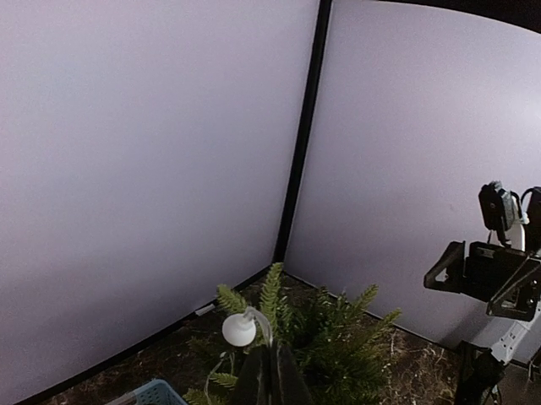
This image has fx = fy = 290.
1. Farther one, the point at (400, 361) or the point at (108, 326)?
the point at (400, 361)
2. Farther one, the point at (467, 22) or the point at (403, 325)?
the point at (403, 325)
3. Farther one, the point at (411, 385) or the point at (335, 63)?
the point at (335, 63)
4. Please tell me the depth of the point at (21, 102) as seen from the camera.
28.7 centimeters
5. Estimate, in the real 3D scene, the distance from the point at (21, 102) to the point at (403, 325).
111.7 centimeters
